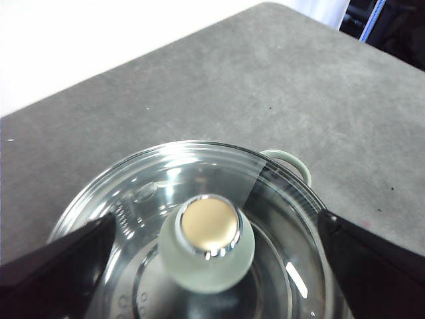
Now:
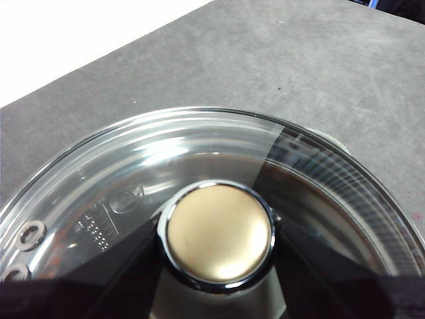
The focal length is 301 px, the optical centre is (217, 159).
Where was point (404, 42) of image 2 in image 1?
[382, 76]
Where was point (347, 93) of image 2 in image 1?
[326, 117]
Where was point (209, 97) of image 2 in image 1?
[210, 110]
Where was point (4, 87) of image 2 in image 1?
[38, 86]
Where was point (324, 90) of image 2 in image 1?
[307, 112]
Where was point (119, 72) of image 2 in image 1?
[135, 80]
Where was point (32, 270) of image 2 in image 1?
hidden
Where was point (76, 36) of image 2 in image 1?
[102, 47]
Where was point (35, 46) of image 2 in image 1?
[67, 54]
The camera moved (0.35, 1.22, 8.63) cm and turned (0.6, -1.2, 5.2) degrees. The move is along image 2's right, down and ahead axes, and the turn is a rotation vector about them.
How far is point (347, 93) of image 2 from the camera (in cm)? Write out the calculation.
In image 1: (326, 117)
Lens distortion: small
Corrected for the turn = (326, 117) rotated by (-0.6, 1.2, -5.2) degrees = (329, 110)
Disparity in x = 329 − 347 = -18 px
Pixels from centre = 329 − 217 = 112 px
Depth = (focal length × move right − pixels from centre × move ahead) ÷ disparity = (301 × 0.35 − 112 × 8.63) ÷ (-18) = (105.35 − 966.56) ÷ (-18) = -861.21 ÷ (-18) = 47.8 cm
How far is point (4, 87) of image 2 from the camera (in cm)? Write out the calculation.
In image 1: (38, 86)
Lens distortion: small
Corrected for the turn = (38, 86) rotated by (-0.6, 1.2, -5.2) degrees = (41, 106)
Disparity in x = 41 − 4 = 37 px
Pixels from centre = 41 − 217 = -176 px
Depth = (focal length × move right − pixels from centre × move ahead) ÷ disparity = (301 × 0.35 − (-176) × 8.63) ÷ 37 = (105.35 − (-1518.88)) ÷ 37 = 1624.23 ÷ 37 = 43.9 cm
